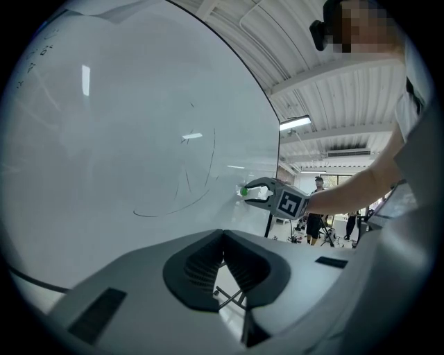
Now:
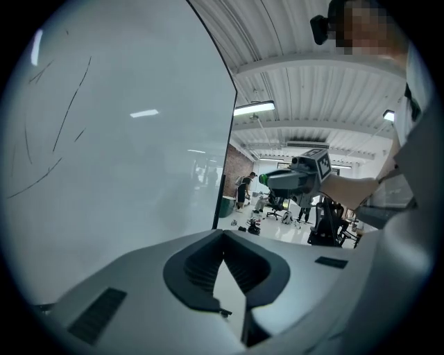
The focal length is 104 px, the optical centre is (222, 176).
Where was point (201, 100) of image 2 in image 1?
[262, 141]
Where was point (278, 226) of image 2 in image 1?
[320, 244]
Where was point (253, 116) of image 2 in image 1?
[291, 131]
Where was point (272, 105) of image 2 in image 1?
[308, 119]
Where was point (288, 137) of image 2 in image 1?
[328, 147]
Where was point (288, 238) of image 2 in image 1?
hidden
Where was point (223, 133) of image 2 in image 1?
[274, 160]
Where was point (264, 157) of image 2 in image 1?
[305, 170]
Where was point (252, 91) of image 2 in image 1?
[286, 107]
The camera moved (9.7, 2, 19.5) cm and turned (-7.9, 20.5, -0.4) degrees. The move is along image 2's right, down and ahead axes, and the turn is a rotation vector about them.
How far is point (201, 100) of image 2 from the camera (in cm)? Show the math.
Same point in image 1: (262, 141)
Lens distortion: too large to triangulate
Estimated depth ≈ 32.2 cm
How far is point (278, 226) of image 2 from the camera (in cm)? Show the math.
Same point in image 1: (320, 244)
Lens distortion: too large to triangulate
Estimated depth ≈ 298.7 cm
